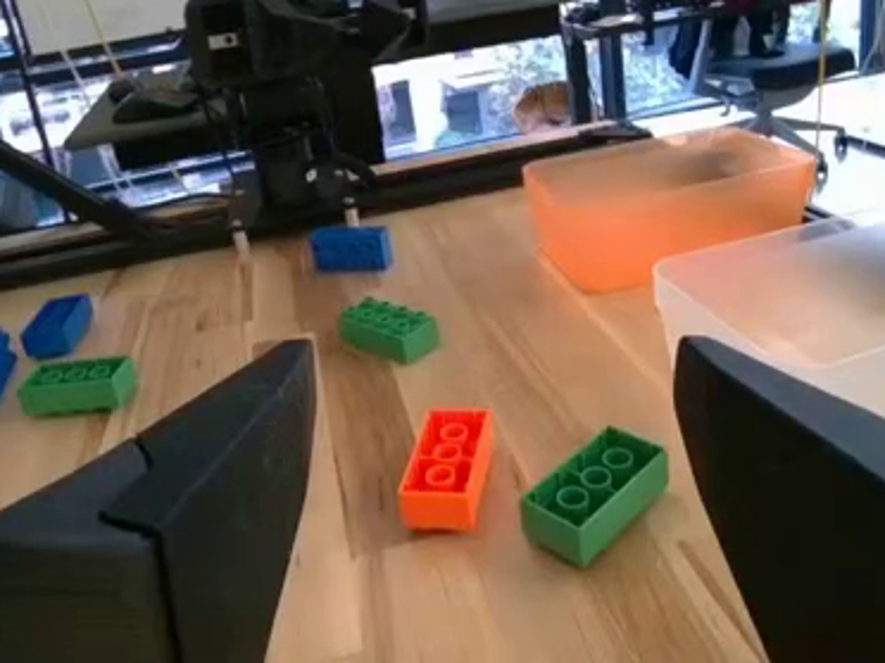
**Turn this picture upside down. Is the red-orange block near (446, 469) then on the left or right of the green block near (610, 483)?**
Right.

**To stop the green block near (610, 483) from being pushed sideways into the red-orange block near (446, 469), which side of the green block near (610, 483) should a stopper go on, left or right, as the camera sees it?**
Left.

